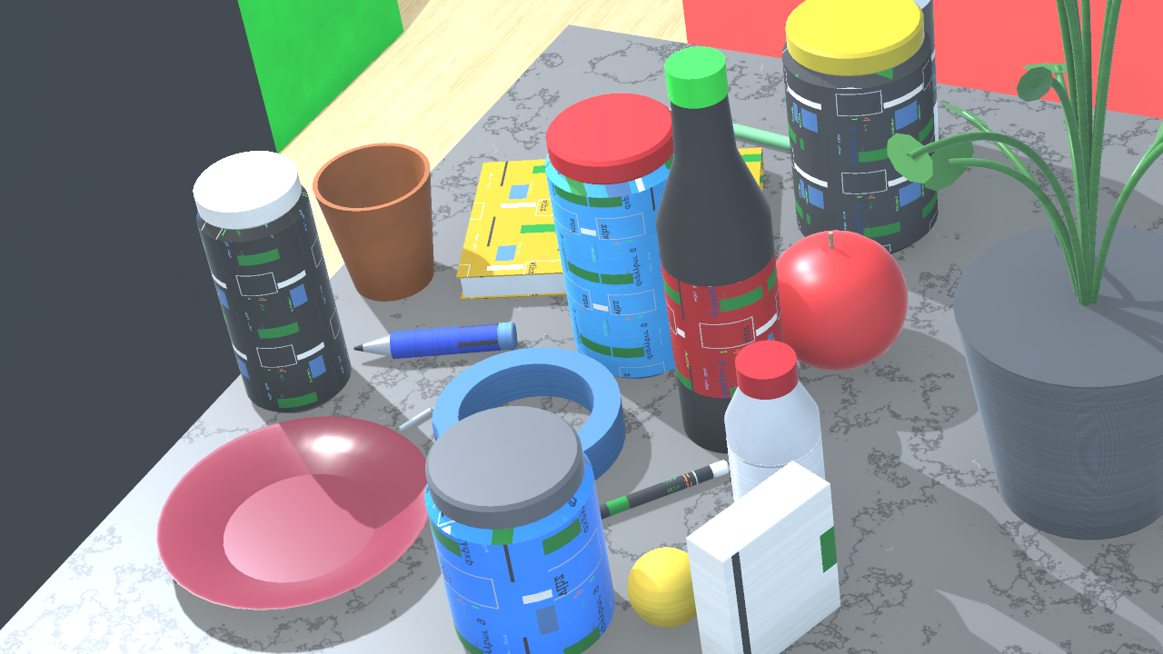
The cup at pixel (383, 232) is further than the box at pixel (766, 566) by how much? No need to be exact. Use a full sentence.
Behind the box at pixel (766, 566), at a greater camera distance, sits the cup at pixel (383, 232), by 1 foot.

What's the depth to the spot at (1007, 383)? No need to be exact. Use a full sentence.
From the viewpoint of this photo, the spot at (1007, 383) is 4 feet away.

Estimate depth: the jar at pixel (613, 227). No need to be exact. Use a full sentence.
The jar at pixel (613, 227) appears at a camera distance of 4 feet.

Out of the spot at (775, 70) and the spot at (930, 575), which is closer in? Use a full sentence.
Between the spot at (775, 70) and the spot at (930, 575), the one closer to the camera is the spot at (930, 575).

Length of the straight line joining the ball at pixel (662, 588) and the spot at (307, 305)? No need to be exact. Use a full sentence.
The estimated distance from the spot at (307, 305) to the ball at pixel (662, 588) is 1 foot.

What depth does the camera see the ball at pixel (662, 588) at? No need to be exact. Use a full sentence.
The ball at pixel (662, 588) has a depth from the camera of 4 feet.

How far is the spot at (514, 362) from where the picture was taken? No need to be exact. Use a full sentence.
Relative to the camera, the spot at (514, 362) sits at a depth of 4 feet.

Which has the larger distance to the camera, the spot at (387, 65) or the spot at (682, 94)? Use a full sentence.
Of the spot at (387, 65) and the spot at (682, 94), the one farther from the camera is the spot at (387, 65).

